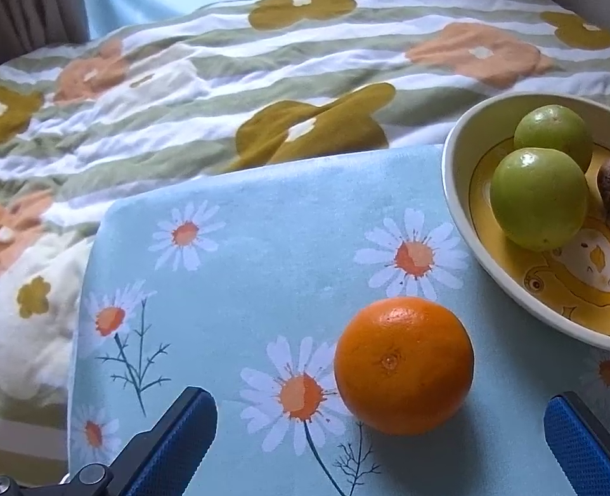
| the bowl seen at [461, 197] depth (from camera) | 19.6 cm. |
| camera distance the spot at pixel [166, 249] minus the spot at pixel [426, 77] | -33.6 cm. |
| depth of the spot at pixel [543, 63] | 59.8 cm. |
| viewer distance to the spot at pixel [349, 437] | 16.1 cm. |
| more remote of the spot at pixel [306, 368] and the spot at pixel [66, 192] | The spot at pixel [66, 192]. |
